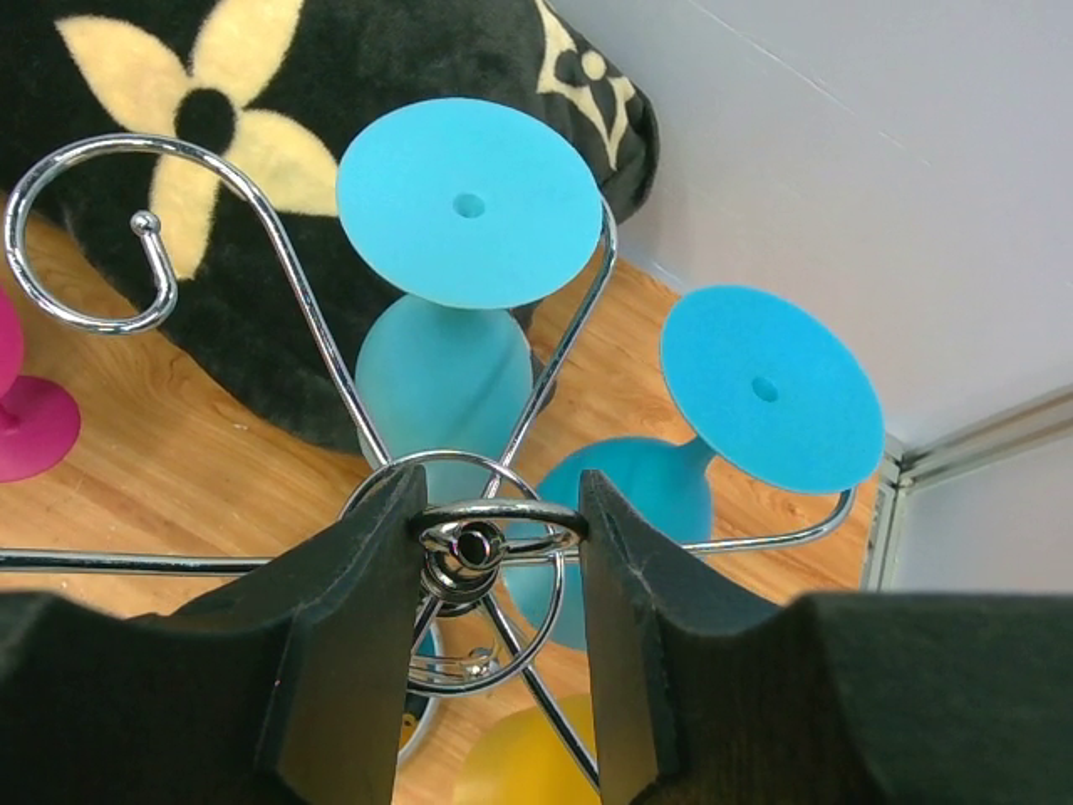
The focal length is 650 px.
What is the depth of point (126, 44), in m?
0.32
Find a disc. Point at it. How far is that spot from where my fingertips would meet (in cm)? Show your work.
Where the fingertips would meet: at (503, 484), depth: about 14.9 cm
Disc: at (471, 205), depth: about 18.6 cm
Forward = object depth - fingertip depth = 18.6 - 14.9 = 3.7 cm
Right of the fingertips: about -1.1 cm
Down from the fingertips: about -7.4 cm
Distance = sqrt(forward^2 + right^2 + down^2) = sqrt(3.7^2 + (-1.1)^2 + (-7.4)^2) = 8.3 cm
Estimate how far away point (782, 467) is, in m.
0.20
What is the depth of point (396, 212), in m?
0.17
